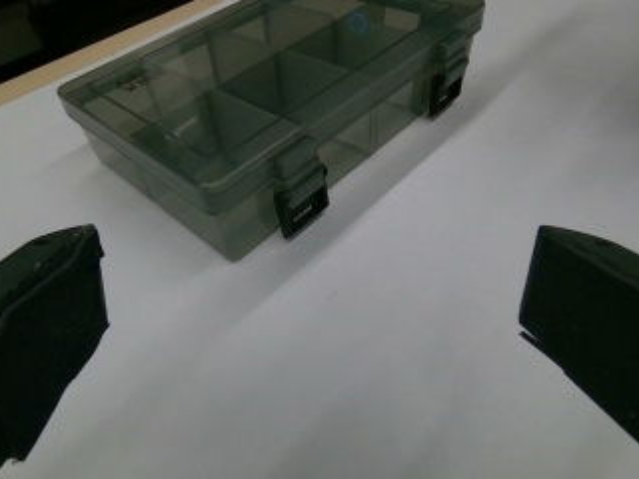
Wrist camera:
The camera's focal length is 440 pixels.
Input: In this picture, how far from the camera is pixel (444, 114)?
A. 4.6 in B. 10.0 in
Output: B
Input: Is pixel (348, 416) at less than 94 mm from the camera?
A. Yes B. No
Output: B
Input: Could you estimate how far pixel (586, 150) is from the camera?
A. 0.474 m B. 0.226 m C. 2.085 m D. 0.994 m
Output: B
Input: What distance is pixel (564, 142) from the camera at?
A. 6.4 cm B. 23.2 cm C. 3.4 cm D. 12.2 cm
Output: B
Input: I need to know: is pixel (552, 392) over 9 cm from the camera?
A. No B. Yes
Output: B
